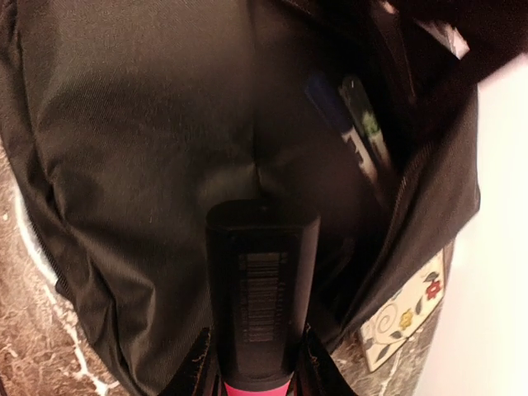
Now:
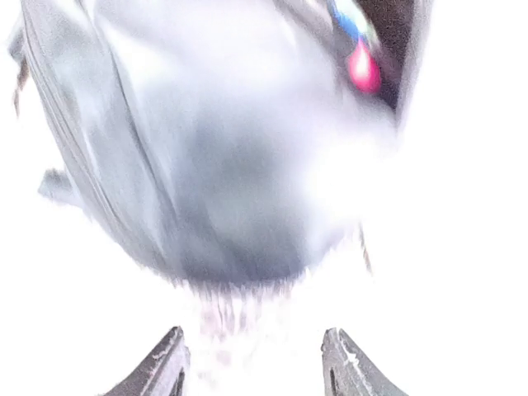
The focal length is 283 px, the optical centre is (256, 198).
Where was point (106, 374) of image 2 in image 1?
out of view
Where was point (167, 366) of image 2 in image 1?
on the gripper
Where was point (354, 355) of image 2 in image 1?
on the gripper
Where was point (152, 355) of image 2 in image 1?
on the gripper
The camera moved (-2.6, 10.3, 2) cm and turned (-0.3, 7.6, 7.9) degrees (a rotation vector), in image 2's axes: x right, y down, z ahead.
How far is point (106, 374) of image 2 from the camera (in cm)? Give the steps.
Same point in image 1: out of view, so can't triangulate
Estimated depth ≈ 17.3 cm
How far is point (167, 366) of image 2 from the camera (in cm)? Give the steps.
Same point in image 1: it moves with the camera, so can't triangulate
Estimated depth ≈ 7.1 cm
